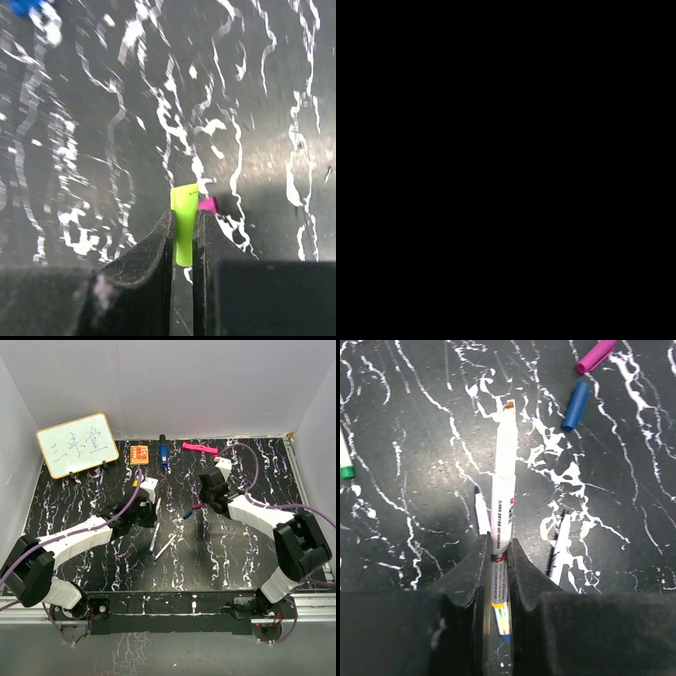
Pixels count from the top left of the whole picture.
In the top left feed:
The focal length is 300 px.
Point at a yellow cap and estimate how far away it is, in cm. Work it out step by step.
Location: (182, 201)
Endpoints: (184, 185), (184, 267)
Apparent span = 267 − 185 = 82 px
Real span ≈ 4.0 cm
Distance from the camera = focal length × real span ÷ apparent span = 300 × 4.0 ÷ 82 = 14.6 cm
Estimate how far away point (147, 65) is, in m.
0.247
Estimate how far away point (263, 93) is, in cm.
22.8
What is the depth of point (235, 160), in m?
0.232
